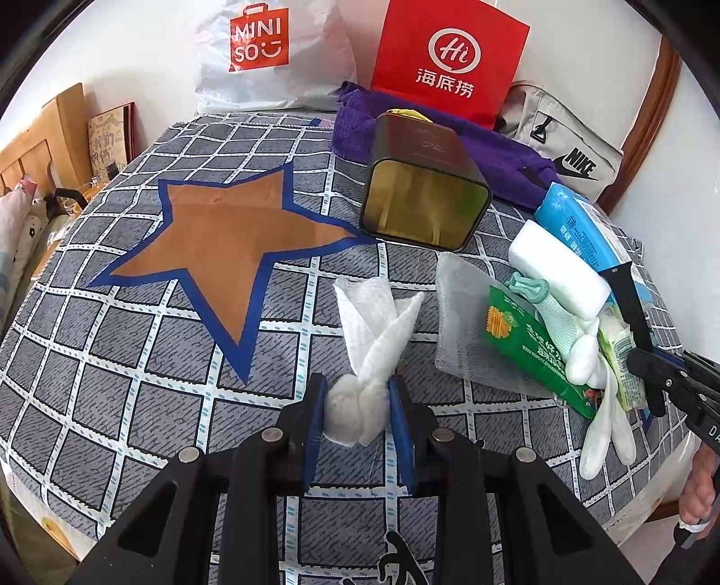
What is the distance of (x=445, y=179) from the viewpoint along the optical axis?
0.149 meters

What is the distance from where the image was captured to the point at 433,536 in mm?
91

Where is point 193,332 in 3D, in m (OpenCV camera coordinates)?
(-0.085, 0.010, 0.127)

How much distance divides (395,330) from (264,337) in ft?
0.213

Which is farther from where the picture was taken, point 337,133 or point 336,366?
point 337,133

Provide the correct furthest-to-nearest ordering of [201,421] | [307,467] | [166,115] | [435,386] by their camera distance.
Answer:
[166,115], [435,386], [201,421], [307,467]

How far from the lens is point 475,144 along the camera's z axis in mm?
367

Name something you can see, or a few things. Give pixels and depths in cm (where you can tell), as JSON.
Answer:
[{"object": "twisted white tissue", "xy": [374, 333], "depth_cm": 12.9}, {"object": "open dark tin", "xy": [423, 198], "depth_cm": 16.3}, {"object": "Miniso bag", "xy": [270, 50]}, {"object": "grey checked bedspread", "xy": [135, 360], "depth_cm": 11.0}]

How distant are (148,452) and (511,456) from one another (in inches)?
5.72

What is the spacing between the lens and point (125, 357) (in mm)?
108

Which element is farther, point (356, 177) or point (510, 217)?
point (510, 217)

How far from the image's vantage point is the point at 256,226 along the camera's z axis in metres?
0.175

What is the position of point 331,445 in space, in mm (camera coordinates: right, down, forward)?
(-11, 59, 112)

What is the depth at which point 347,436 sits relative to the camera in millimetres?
110

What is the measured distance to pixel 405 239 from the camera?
0.635 feet

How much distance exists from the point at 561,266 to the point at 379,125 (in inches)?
6.85

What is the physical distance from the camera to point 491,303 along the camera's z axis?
15.2 cm

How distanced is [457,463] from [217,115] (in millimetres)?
453
